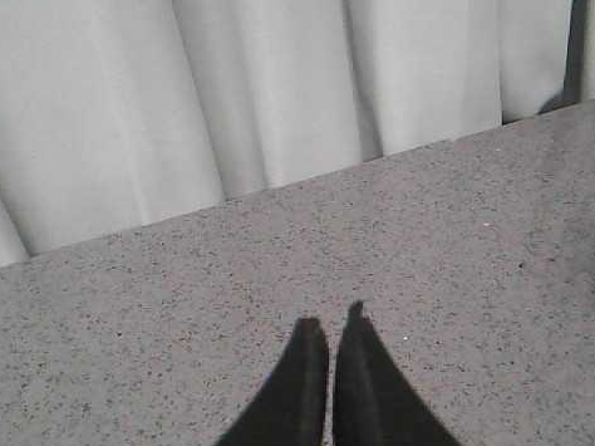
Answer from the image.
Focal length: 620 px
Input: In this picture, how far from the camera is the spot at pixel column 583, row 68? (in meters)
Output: 0.63
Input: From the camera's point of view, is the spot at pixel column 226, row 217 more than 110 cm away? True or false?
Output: False
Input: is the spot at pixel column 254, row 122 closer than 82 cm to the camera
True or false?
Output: True
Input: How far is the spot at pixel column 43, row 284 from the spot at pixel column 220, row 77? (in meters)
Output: 0.20
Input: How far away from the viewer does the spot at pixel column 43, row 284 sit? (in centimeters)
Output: 47
